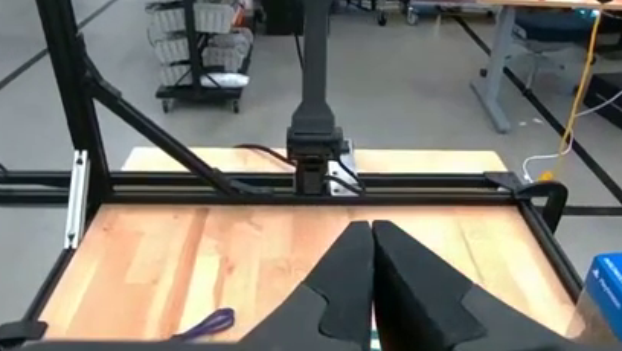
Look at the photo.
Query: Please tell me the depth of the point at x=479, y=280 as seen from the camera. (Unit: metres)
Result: 0.707 metres
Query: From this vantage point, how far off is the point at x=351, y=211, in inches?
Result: 32.7 inches
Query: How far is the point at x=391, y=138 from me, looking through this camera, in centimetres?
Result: 271.8 centimetres
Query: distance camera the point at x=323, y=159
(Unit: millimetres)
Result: 803 millimetres
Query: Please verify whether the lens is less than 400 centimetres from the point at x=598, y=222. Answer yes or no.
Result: yes
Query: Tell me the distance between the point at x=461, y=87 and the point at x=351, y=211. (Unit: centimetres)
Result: 269.5 centimetres
